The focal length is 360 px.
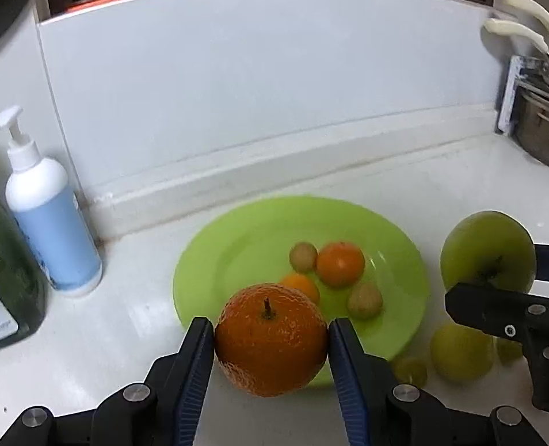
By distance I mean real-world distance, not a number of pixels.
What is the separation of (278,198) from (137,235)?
16.4 centimetres

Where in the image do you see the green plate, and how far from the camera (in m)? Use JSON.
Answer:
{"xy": [217, 260], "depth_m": 0.322}

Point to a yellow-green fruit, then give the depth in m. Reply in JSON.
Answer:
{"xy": [462, 353], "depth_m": 0.203}

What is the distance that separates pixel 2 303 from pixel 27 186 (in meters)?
0.103

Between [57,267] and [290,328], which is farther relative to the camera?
[57,267]

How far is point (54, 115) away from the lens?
287 millimetres

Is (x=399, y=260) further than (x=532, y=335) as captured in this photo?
Yes

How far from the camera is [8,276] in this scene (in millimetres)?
237

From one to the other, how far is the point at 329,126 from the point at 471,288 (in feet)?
1.160

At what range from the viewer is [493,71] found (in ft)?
1.757

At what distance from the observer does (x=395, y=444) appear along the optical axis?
0.064 metres

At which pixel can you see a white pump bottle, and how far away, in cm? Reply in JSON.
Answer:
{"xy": [53, 220], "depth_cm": 25.2}

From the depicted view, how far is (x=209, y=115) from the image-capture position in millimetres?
368

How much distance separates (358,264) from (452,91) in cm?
41.4

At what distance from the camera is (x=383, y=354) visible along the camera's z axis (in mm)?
231

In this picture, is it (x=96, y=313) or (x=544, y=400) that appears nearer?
(x=544, y=400)

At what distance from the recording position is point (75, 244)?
278 millimetres

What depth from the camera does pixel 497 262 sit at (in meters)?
0.128

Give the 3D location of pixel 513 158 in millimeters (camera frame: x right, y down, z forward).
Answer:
(423, -118, 517)

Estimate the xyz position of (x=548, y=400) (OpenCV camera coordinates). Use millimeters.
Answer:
(79, 50, 69)
